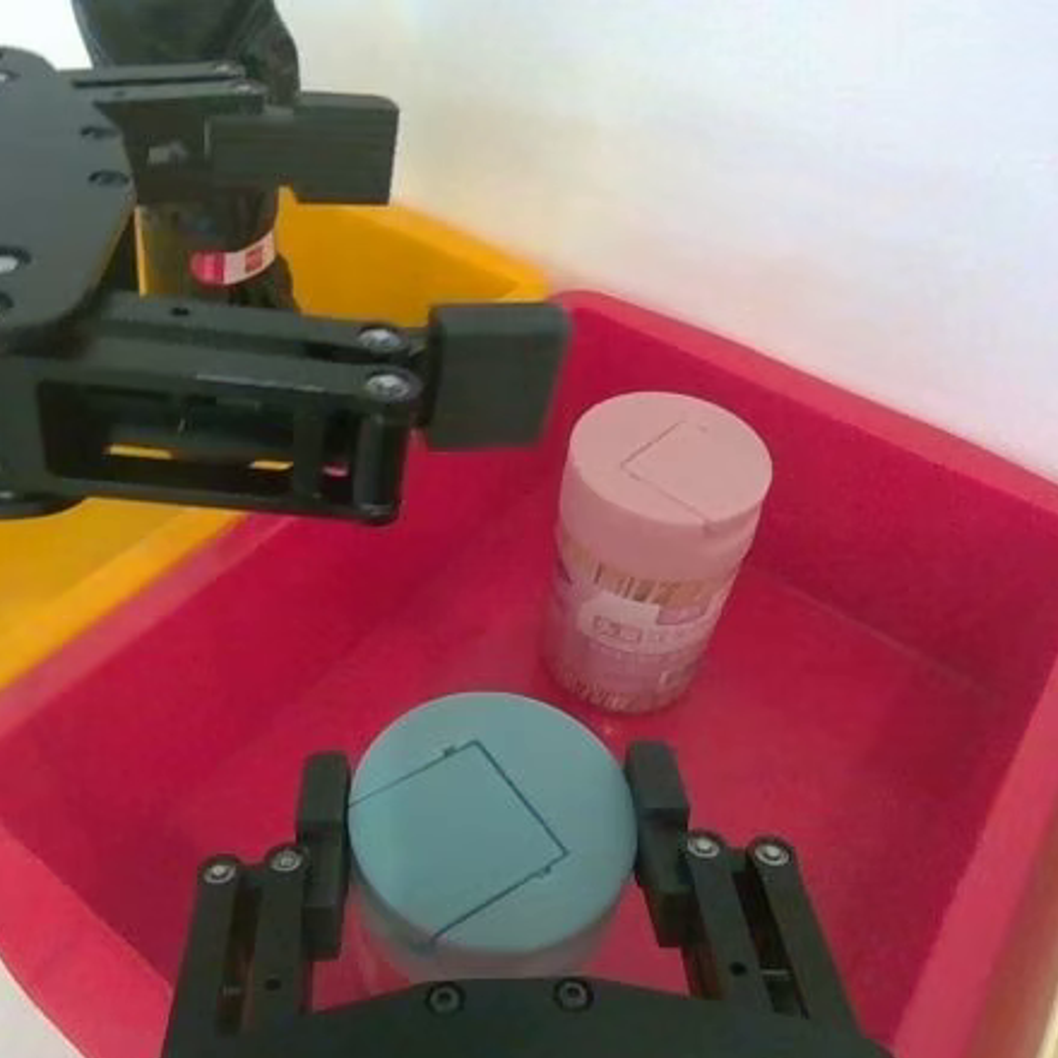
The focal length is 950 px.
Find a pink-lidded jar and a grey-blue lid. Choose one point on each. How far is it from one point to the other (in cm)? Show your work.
Pink-lidded jar: pixel (669, 474), depth ~ 22.8 cm
Grey-blue lid: pixel (491, 811), depth ~ 16.5 cm
Offset across the image ~ 8.0 cm
Depth offset = 22.8 - 16.5 = 6.3 cm
Straight-line distance = sqrt(offset across the image**2 + depth offset**2) = sqrt(8.0**2 + 6.3**2) = 10.2 cm
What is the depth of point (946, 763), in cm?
26.8
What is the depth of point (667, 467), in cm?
22.9
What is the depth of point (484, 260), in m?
0.32
